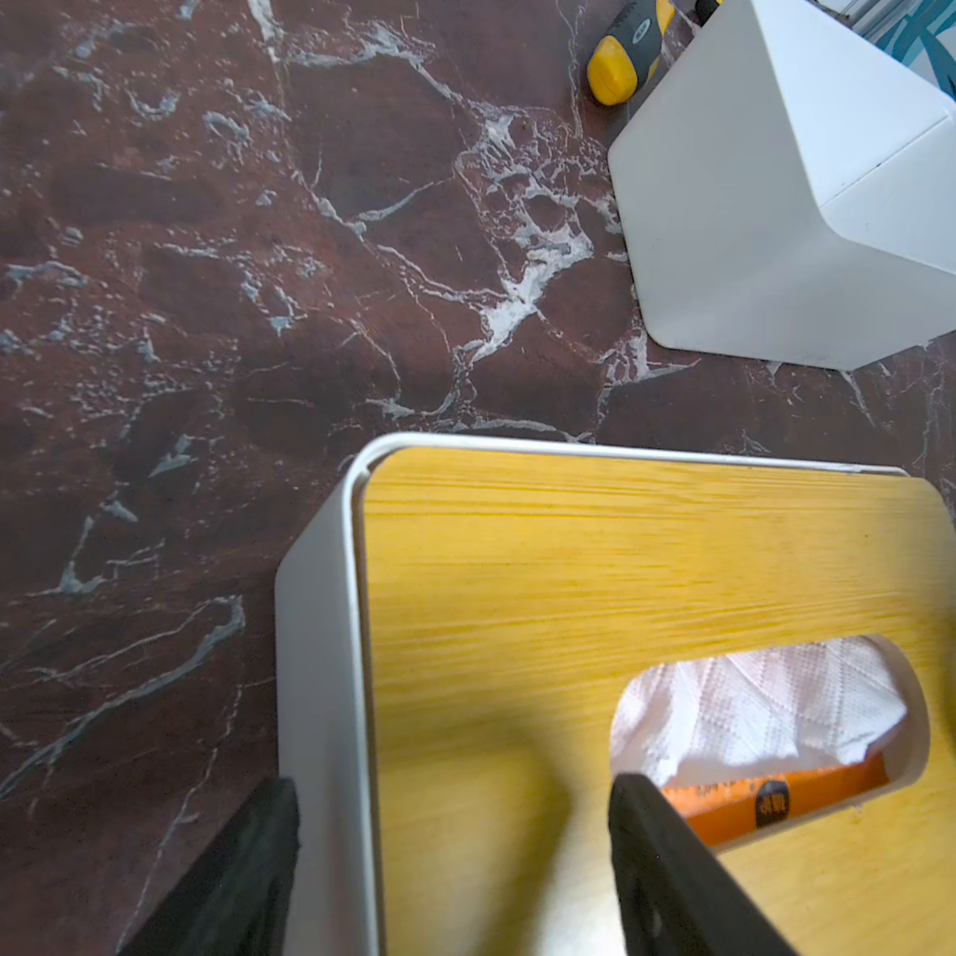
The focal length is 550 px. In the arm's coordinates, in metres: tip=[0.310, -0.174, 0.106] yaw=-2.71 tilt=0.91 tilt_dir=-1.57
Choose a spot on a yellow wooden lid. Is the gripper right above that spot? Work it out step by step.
Yellow wooden lid: at (559, 575)
Spot straight below the gripper: (452, 797)
Gap right in the picture ≈ 0.022 m
Gap up in the picture ≈ 0.037 m
Picture right, in the arm's axes = (cos(yaw), sin(yaw)) = (cos(-2.71), sin(-2.71)) = (-0.908, -0.418)
Picture up, in the arm's axes = (-sin(yaw), cos(yaw)) = (0.418, -0.908)
Move = gap right × picture right + gap up × picture up = 0.022 × (-0.908, -0.418) + 0.037 × (0.418, -0.908) = (-0.005, -0.043) m
Target = tip + move = (0.310, -0.174) + (-0.005, -0.043) = (0.305, -0.217) m
Length of the move = √((-0.005)² + (-0.043)²) = 0.043 m
Lined up (within 0.02 m)? 0.043 ≥ 0.02, so no
